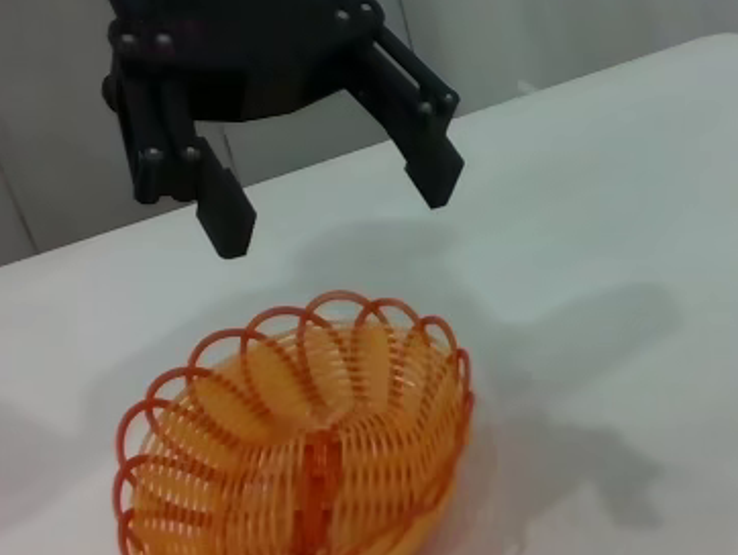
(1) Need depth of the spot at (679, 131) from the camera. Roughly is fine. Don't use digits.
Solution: seventy-seven centimetres
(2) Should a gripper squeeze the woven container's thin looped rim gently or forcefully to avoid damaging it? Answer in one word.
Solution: Gently
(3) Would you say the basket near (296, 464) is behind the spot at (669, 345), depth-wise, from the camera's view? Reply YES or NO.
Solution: NO
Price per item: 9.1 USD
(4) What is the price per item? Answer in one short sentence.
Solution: The price per item is 9.1 USD.
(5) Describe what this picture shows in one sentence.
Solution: A black robotic gripper with open jaws hovers above an orange woven basket with a looped rim on a white surface.
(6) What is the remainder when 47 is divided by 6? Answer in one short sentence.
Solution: The remainder is 5.
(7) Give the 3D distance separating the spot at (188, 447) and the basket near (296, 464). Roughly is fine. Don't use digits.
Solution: four centimetres
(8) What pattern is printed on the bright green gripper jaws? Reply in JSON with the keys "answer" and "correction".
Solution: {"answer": null, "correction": "The gripper jaws are black, not bright green, and no printed pattern is visible on them."}
